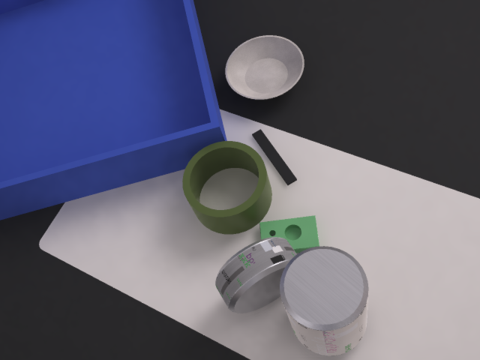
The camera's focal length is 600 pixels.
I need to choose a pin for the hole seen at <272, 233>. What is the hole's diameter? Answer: 0.7 cm.
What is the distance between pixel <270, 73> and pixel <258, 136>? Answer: 9.0 cm.
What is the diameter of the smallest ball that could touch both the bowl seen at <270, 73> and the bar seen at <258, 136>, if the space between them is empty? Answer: 3.5 cm.
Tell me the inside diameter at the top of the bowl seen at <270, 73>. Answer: 9.2 cm.
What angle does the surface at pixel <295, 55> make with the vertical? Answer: 43 degrees.
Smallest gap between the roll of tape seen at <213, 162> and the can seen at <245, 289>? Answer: 4.9 cm.
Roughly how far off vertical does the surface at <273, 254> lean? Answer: 62 degrees.
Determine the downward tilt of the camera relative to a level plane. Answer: 61 degrees.
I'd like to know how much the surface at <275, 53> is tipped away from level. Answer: 37 degrees.
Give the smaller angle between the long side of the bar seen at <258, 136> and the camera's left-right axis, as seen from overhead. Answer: 61 degrees.
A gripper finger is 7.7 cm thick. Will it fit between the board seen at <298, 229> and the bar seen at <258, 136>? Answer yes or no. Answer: No.
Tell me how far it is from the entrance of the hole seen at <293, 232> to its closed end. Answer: 0.8 cm.
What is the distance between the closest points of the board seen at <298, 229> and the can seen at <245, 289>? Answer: 0.9 cm.
